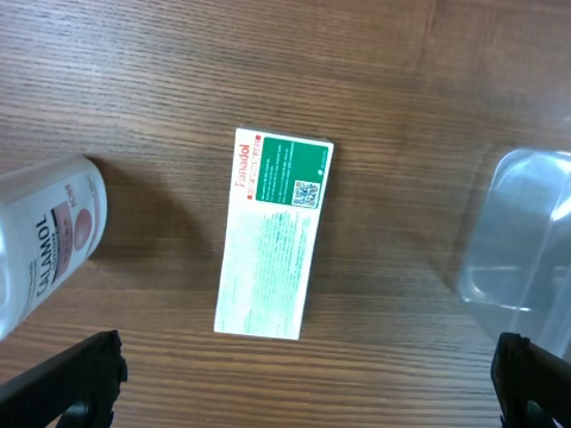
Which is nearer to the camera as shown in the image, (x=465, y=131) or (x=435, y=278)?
(x=465, y=131)

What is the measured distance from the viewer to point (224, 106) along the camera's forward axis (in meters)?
0.219

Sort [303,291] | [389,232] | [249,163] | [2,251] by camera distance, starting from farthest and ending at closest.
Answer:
[389,232] → [303,291] → [249,163] → [2,251]

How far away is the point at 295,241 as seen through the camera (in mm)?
213

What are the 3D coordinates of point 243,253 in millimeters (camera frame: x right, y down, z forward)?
(-23, 22, 216)

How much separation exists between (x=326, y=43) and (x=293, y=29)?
19mm

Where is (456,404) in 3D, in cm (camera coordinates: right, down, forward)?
(13.1, 14.7, 28.7)

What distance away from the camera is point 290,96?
218 millimetres

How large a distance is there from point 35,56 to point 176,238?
120mm

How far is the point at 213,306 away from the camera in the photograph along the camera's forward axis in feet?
0.831

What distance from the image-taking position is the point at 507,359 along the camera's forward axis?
85 mm

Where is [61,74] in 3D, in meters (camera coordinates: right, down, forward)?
(-0.118, -0.074, 0.211)

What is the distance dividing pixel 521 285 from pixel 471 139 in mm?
114

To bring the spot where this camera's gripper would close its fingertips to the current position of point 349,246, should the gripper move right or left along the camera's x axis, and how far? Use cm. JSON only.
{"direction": "right", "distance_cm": 3.5}

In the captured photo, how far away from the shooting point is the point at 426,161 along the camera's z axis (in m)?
0.231

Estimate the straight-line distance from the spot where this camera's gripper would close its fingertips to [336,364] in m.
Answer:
0.192

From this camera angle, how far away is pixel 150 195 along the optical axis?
231 mm

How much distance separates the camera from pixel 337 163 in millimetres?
230

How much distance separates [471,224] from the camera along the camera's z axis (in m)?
0.244

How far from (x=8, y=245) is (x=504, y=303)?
285 mm

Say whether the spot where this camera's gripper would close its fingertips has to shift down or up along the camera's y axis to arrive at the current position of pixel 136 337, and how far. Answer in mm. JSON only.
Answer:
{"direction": "down", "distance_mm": 46}

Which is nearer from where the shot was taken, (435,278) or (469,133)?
(469,133)

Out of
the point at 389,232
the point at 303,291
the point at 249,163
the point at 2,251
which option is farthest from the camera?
the point at 389,232

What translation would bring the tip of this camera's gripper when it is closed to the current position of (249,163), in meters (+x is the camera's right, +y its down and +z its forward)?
(-0.024, -0.060, 0.107)

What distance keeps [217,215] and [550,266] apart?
0.229m

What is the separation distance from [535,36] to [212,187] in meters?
0.208
